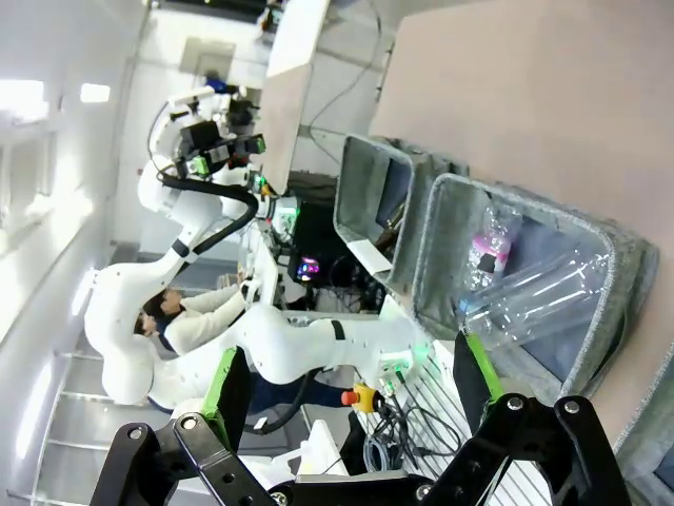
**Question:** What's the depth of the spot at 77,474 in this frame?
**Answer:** 7.0 feet

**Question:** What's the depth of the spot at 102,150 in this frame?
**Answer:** 12.3 feet

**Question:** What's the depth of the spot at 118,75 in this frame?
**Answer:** 12.3 feet

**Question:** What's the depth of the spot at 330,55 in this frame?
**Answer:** 8.6 feet

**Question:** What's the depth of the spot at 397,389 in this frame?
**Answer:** 3.0 feet

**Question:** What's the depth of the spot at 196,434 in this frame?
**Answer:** 0.3 feet

